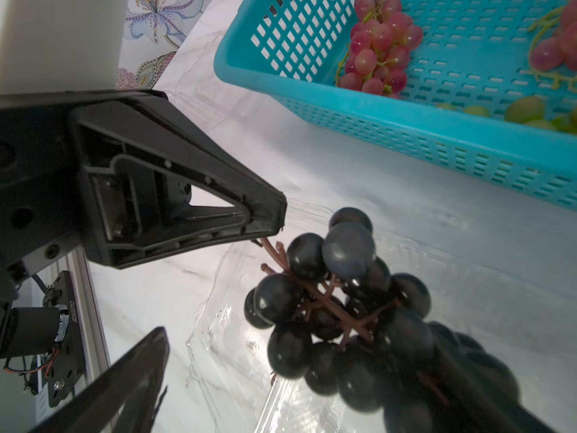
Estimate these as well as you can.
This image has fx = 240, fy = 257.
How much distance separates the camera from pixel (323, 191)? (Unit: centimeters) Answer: 24.1 cm
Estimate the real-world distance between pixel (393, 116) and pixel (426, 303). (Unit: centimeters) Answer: 8.0 cm
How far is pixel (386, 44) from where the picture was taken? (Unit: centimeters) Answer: 21.0 cm
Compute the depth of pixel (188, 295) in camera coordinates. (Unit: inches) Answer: 11.4 in
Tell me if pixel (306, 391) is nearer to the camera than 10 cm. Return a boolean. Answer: False
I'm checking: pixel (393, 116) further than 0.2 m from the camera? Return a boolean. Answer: False
